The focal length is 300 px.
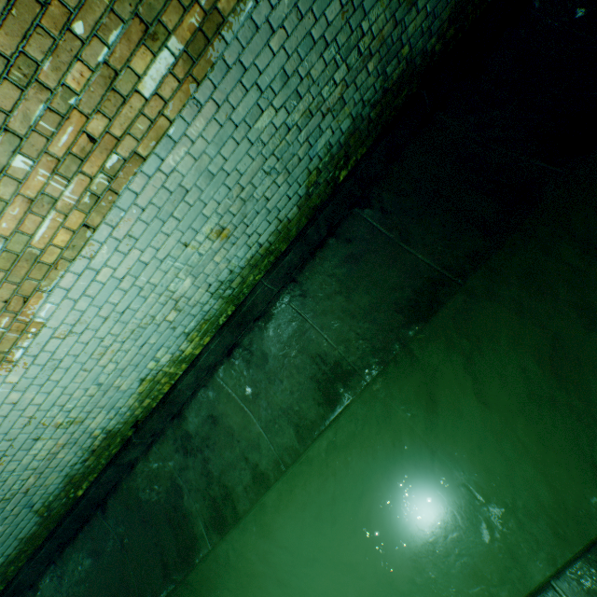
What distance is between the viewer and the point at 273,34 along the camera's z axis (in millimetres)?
2088

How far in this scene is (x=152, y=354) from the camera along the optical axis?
10.3ft

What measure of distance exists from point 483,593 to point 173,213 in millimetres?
3586

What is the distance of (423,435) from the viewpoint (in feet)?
8.48

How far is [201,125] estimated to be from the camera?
7.13ft

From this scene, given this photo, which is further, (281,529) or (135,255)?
(281,529)

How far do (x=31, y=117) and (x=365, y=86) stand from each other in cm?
251

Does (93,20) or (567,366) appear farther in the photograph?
(567,366)

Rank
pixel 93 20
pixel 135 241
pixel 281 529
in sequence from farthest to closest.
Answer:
pixel 281 529
pixel 135 241
pixel 93 20

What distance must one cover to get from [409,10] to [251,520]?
199 inches

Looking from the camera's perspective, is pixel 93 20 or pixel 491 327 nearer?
pixel 93 20

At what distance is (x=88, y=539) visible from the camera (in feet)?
12.9

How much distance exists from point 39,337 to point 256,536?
2.81 m

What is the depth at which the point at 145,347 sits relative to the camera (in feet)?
9.98

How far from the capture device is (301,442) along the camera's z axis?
304 cm

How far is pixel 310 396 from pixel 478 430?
152cm

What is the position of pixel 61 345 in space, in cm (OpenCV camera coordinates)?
(-203, 40, 255)

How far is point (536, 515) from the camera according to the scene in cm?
205

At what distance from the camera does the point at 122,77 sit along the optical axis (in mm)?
1785

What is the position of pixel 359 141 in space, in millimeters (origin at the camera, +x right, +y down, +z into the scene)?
(617, -1587, 3014)

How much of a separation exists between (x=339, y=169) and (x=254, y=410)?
9.18 feet

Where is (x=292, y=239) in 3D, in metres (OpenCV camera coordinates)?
(-0.07, -0.65, 3.28)

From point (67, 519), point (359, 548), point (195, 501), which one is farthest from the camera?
point (67, 519)
